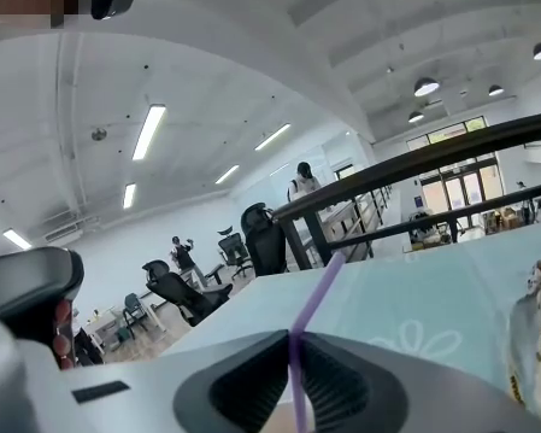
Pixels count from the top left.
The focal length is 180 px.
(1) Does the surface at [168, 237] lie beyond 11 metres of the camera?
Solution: no
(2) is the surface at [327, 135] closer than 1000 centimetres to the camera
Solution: yes
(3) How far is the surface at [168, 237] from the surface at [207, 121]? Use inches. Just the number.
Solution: 131.5
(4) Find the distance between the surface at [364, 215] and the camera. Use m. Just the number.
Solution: 1.938
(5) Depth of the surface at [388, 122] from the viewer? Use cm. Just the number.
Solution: 499.8
